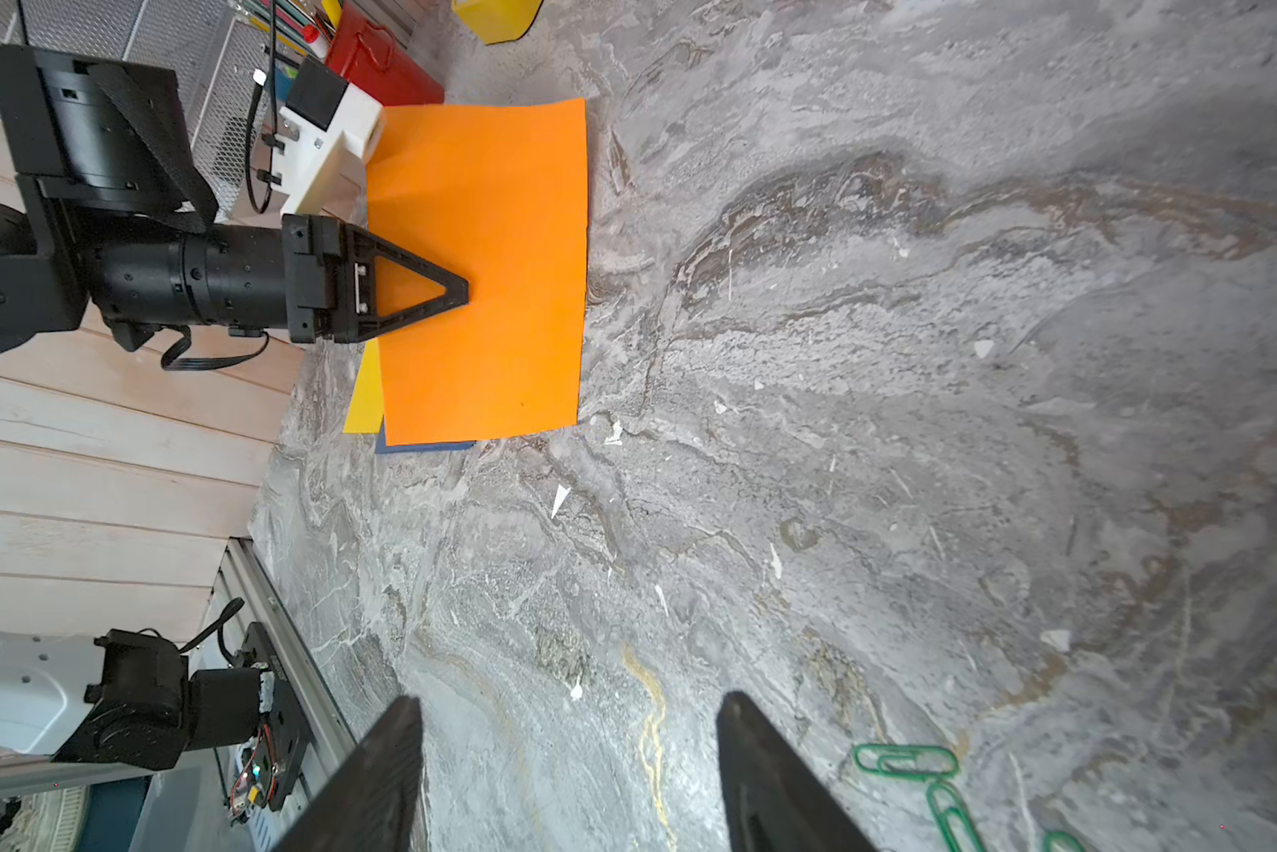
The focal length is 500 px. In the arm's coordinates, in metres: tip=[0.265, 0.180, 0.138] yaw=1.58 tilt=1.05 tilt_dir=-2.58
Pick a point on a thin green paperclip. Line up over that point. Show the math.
Thin green paperclip: at (1059, 837)
Spot straight below the gripper: (809, 687)
Gap right in the picture: about 0.060 m
Gap up in the picture: about -0.031 m
Picture right, in the arm's axes = (cos(yaw), sin(yaw)) = (cos(1.58), sin(1.58)) = (-0.009, 1.000)
Picture up, in the arm's axes = (-sin(yaw), cos(yaw)) = (-1.000, -0.009)
Move = gap right * picture right + gap up * picture up = 0.060 * (-0.009, 1.000) + (-0.031) * (-1.000, -0.009) = (0.030, 0.060) m
Target = tip + move = (0.265, 0.180) + (0.030, 0.060) = (0.295, 0.240) m
Length of the move = sqrt(0.030^2 + 0.060^2) = 0.067 m
Lined up already (within 0.02 m)? 0.067 >= 0.02, so no
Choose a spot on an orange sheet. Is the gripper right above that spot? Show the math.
Orange sheet: at (475, 187)
Spot straight below the gripper: (809, 687)
Gap right in the picture: about -0.150 m
Gap up in the picture: about 0.278 m
Picture right, in the arm's axes = (cos(yaw), sin(yaw)) = (cos(1.58), sin(1.58)) = (-0.009, 1.000)
Picture up, in the arm's axes = (-sin(yaw), cos(yaw)) = (-1.000, -0.009)
Move = gap right * picture right + gap up * picture up = -0.150 * (-0.009, 1.000) + 0.278 * (-1.000, -0.009) = (-0.277, -0.153) m
Target = tip + move = (0.265, 0.180) + (-0.277, -0.153) = (-0.012, 0.027) m
Length of the move = sqrt((-0.277)^2 + (-0.153)^2) = 0.316 m
Lined up (within 0.02 m)? 0.316 >= 0.02, so no
